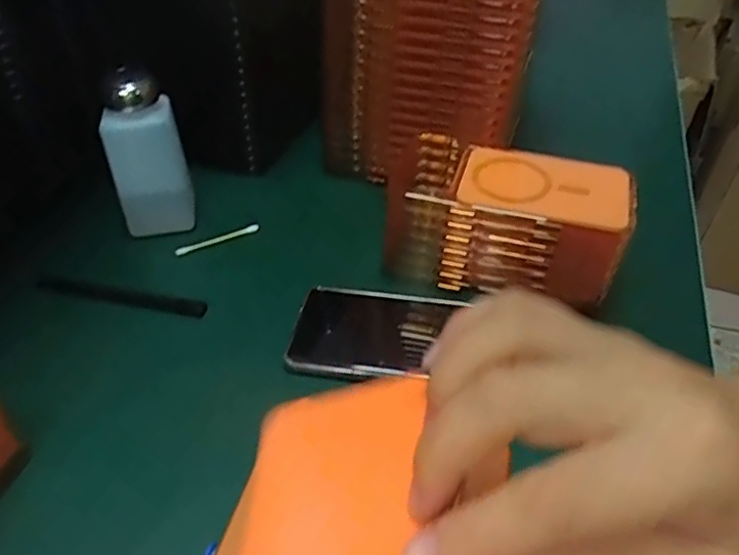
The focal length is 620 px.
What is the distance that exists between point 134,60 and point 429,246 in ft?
1.027

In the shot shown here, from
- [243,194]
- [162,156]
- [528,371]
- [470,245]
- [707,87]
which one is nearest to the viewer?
[528,371]

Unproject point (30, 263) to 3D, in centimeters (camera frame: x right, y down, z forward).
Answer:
(-27.7, -1.1, 50.6)

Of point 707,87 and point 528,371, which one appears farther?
point 707,87

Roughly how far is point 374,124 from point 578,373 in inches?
15.80

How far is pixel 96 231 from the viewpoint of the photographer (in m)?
0.531

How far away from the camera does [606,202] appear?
16.20 inches

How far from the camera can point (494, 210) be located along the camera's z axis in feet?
1.355

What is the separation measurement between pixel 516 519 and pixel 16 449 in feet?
0.983

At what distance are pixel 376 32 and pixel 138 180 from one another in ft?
0.715

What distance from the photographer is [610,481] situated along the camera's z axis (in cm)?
15.7

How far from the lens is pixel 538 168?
17.29 inches

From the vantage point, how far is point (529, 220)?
403 mm

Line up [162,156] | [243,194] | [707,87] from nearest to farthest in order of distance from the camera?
[162,156] → [243,194] → [707,87]

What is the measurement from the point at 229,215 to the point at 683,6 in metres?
1.841

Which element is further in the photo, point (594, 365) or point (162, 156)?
point (162, 156)

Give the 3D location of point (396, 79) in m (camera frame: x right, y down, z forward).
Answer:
(0.022, -0.161, 0.502)

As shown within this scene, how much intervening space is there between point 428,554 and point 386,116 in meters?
0.418

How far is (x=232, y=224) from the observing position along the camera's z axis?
53.6 cm

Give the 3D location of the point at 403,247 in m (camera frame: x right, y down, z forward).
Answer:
(0.025, -0.022, 0.454)

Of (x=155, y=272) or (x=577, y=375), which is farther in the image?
(x=155, y=272)

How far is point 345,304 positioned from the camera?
45.1 centimetres

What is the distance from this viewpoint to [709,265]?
1.513 meters
